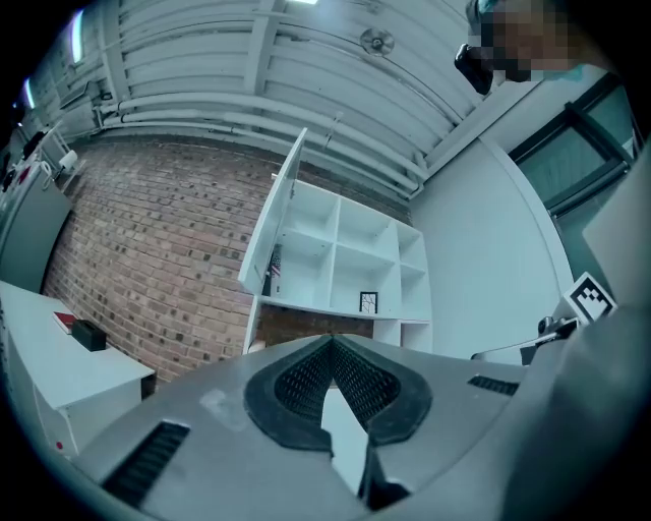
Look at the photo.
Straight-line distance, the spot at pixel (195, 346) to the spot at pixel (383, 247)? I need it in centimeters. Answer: 123.9
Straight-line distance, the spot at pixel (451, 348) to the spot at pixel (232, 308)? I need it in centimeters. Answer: 148.9
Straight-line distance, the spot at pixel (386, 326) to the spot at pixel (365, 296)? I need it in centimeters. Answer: 21.8
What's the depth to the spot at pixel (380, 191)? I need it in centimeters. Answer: 158.7
